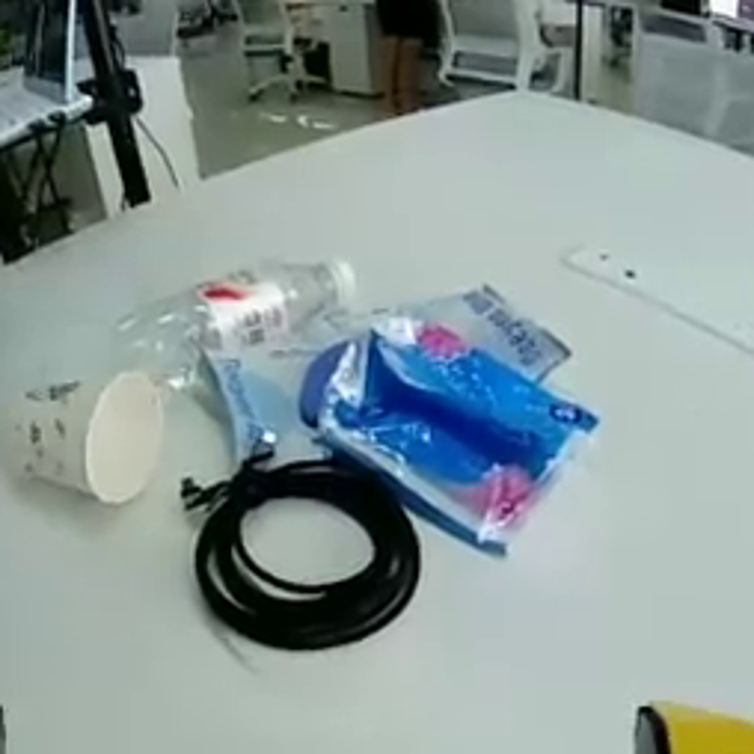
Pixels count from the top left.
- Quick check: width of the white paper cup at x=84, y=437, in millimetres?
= 60
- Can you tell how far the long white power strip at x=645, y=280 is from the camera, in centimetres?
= 47.0
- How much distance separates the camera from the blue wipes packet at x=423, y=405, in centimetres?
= 33.7
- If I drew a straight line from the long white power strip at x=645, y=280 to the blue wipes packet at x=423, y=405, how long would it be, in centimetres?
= 28.8
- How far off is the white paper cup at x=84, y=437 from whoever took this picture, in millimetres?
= 312
